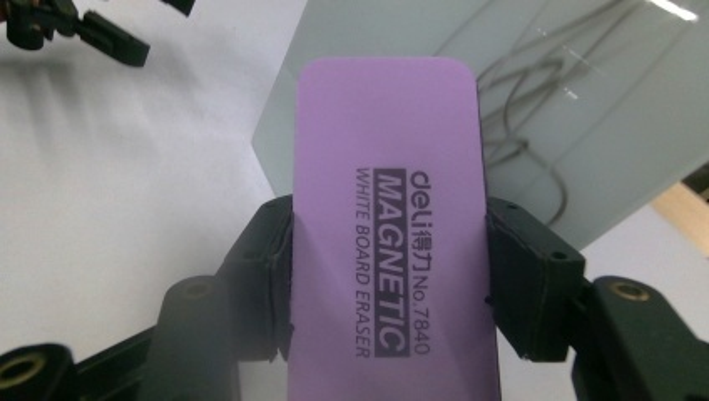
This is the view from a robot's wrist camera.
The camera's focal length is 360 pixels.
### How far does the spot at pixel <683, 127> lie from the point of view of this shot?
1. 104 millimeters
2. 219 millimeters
1.

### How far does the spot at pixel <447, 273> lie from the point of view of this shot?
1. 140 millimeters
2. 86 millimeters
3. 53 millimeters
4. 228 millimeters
2.

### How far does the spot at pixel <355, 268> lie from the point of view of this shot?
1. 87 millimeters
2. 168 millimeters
1.

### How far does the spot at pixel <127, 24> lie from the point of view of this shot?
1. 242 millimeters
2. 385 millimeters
2.

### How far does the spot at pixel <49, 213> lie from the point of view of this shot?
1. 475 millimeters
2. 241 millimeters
2.

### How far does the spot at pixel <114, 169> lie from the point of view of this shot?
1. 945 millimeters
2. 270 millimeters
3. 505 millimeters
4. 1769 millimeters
2.

